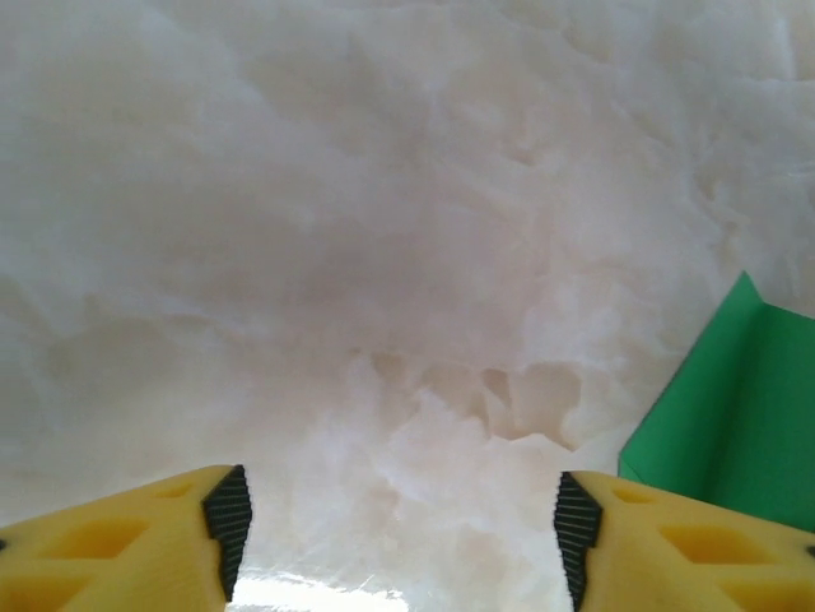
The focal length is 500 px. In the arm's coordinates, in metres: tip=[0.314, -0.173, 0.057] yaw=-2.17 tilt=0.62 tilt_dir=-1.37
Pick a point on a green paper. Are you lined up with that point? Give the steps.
Green paper: at (722, 440)
Going straight down, the gripper lands at: (329, 434)
Gap right in the image ≈ 0.156 m
Gap up in the image ≈ -0.018 m
Image right, in the arm's axes = (cos(yaw), sin(yaw)) = (cos(-2.17), sin(-2.17)) = (-0.564, -0.826)
Image up, in the arm's axes = (-sin(yaw), cos(yaw)) = (0.826, -0.564)
Move = gap right × image right + gap up × image up = 0.156 × (-0.564, -0.826) + (-0.018) × (0.826, -0.564) = (-0.103, -0.119) m
Target = tip + move = (0.314, -0.173) + (-0.103, -0.119) = (0.211, -0.292) m
Length of the move = √((-0.103)² + (-0.119)²) = 0.157 m
Lined up (within 0.02 m)? 0.157 ≥ 0.02, so no
